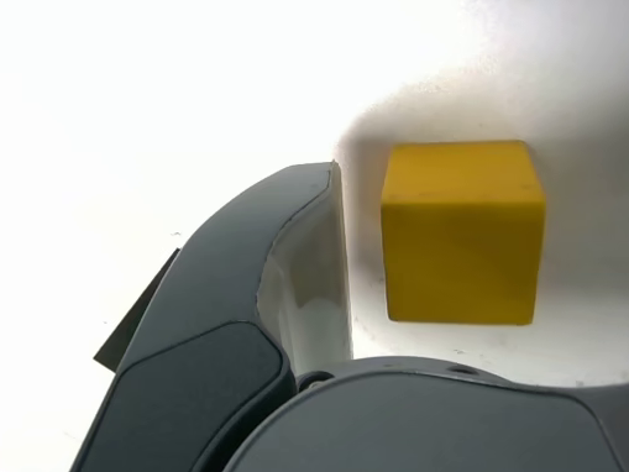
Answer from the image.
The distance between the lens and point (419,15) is 13 cm.
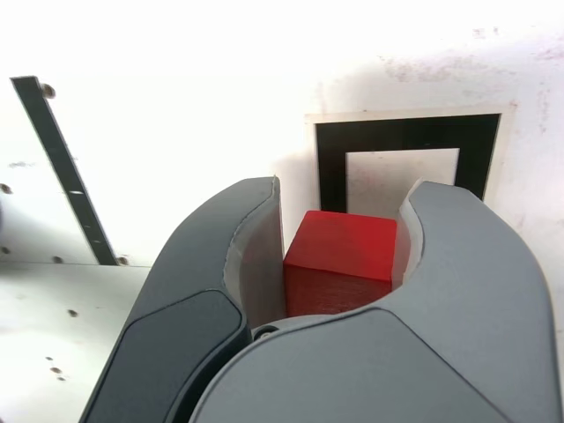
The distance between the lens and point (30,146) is 24 cm.
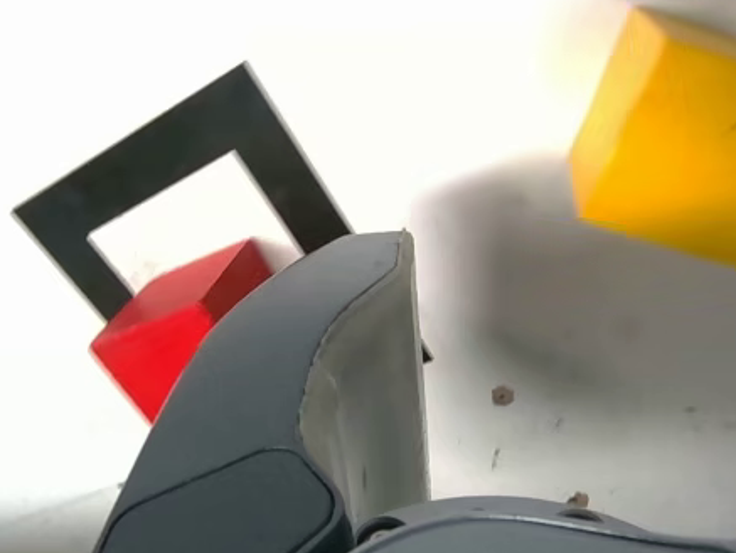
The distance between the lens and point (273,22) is 17 cm.
